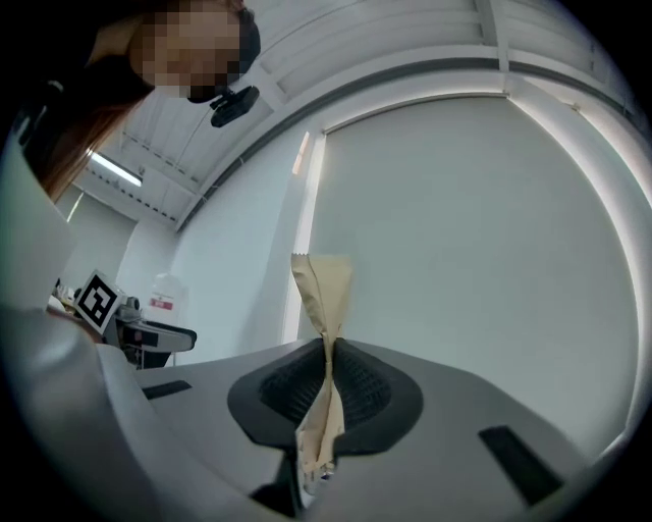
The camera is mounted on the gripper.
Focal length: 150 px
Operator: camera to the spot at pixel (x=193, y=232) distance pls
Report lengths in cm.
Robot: approx. 167.5 cm
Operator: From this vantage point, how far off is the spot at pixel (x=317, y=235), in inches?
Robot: approx. 27.1 in
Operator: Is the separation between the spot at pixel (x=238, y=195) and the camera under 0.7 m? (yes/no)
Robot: no
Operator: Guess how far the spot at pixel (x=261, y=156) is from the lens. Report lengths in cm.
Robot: approx. 119.6 cm
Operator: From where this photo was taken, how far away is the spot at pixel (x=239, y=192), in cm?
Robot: approx. 104.6 cm
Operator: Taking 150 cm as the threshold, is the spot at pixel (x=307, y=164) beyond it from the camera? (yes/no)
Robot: no
